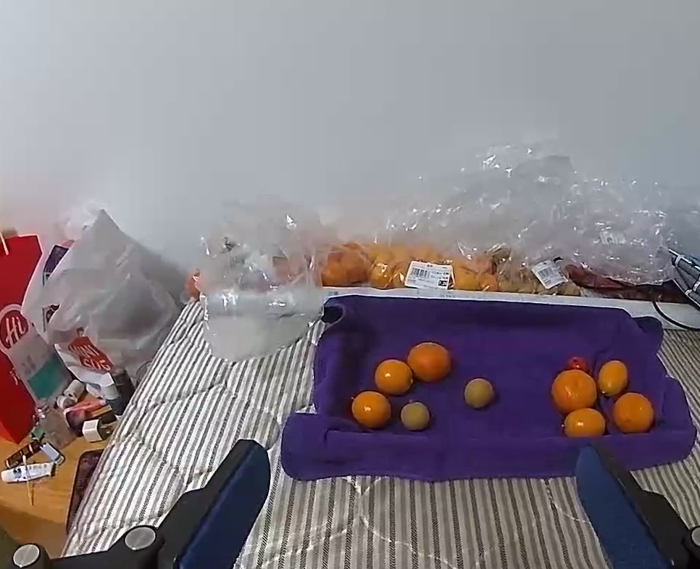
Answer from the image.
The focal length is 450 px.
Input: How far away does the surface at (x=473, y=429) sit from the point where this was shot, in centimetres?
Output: 36.3 centimetres
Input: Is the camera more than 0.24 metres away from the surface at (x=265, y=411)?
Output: Yes
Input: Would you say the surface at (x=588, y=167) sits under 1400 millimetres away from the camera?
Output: Yes
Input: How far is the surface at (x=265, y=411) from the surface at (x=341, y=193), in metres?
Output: 0.342 metres
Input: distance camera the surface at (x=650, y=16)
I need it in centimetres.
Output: 45.6 centimetres
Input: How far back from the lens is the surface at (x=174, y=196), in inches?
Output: 25.6 inches
